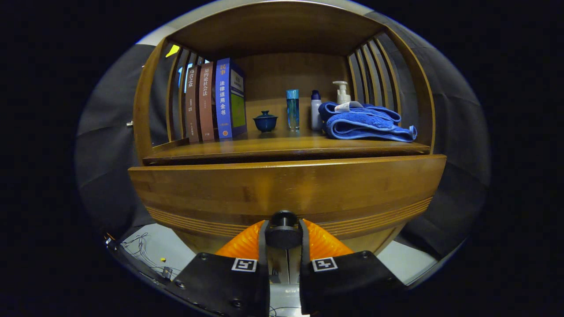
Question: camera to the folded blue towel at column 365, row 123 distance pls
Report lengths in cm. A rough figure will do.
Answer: ~20 centimeters

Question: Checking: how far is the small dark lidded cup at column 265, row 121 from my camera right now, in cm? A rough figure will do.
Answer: ~38 centimeters

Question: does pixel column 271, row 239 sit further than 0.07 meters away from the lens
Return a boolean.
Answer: true

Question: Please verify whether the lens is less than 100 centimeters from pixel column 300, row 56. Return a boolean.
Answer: true

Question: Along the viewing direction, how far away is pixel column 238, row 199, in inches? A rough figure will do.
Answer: ~5 inches

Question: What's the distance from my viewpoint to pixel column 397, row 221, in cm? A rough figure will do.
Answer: ~14 centimeters

